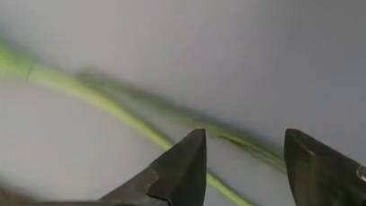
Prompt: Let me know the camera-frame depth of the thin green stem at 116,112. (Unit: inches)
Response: 6.3 inches

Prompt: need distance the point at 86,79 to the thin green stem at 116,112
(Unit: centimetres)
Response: 2.3 centimetres

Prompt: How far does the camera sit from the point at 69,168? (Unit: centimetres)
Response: 18.3 centimetres

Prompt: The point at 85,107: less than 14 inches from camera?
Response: yep

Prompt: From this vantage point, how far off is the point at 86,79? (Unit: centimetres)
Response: 15.6 centimetres

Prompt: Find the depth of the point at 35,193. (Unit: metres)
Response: 0.195 metres

